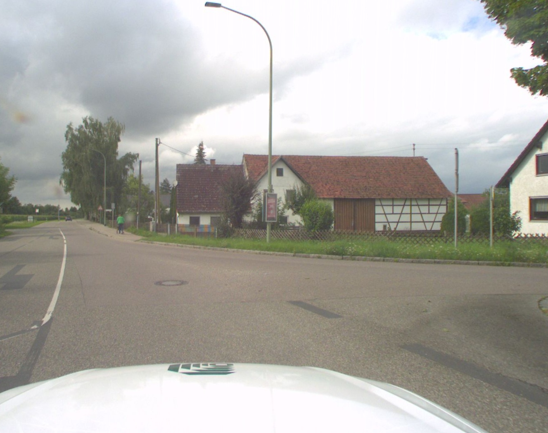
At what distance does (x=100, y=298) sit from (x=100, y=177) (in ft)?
214

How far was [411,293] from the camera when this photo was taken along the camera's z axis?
8.05m

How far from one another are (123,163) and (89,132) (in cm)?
882

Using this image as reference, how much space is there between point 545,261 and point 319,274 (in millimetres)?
7534

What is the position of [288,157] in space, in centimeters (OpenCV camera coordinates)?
(107, -645, 4513)

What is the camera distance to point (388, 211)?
1729 inches

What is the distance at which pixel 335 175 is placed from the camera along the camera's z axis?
44.2m

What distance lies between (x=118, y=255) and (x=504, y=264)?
41.3 ft

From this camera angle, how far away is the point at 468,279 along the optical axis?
33.0ft

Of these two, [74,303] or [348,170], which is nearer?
[74,303]

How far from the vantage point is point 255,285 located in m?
8.62

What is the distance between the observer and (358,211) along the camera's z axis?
43.1 metres

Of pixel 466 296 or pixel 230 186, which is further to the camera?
pixel 230 186

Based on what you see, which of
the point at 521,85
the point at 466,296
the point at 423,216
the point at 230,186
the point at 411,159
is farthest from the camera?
the point at 411,159

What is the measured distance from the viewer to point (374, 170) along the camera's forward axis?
46.0m

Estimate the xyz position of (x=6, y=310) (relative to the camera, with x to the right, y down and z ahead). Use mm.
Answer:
(-4434, 1554, 5908)

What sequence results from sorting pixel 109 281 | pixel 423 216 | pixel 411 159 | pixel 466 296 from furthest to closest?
pixel 411 159, pixel 423 216, pixel 109 281, pixel 466 296

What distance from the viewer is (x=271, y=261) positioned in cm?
1307

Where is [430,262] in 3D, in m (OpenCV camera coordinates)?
(4.67, 1.43, 13.82)

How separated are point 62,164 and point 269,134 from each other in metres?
60.0

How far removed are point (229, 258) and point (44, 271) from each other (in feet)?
19.7

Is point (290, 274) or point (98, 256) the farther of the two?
point (98, 256)

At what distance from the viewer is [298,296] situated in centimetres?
763
